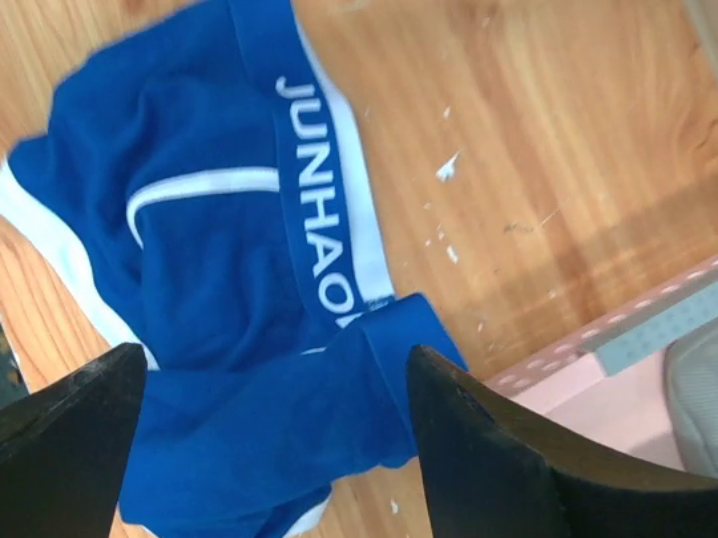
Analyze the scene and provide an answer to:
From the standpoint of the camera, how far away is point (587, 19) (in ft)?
1.004

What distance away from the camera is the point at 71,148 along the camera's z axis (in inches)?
9.33

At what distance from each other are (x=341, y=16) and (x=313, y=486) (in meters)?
0.219

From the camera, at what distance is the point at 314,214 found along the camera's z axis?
26.3 centimetres

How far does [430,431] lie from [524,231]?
0.188 metres

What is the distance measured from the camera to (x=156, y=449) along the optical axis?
199mm

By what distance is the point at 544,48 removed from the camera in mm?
301

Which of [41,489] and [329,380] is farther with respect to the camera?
[329,380]

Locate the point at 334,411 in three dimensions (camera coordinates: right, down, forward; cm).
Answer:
(-0.9, 5.1, 20.4)

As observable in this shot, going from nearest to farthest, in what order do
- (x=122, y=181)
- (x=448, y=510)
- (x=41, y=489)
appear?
(x=41, y=489), (x=448, y=510), (x=122, y=181)

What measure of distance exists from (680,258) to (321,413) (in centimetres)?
21.1

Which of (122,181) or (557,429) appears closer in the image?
(557,429)

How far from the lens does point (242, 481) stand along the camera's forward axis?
204 millimetres

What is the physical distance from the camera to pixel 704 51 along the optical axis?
315 millimetres

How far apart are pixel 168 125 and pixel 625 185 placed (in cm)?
22.6

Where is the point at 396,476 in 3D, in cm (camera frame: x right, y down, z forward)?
(1.8, 10.0, 27.6)

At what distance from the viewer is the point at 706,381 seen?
0.917ft

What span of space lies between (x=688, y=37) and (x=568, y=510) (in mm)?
323

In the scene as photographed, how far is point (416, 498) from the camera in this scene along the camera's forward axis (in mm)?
277

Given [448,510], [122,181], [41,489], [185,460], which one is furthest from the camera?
[122,181]

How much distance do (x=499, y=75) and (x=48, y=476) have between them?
0.274 metres

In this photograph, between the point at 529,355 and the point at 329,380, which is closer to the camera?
the point at 329,380

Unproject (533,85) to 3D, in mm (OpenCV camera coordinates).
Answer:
(86, -92, 299)
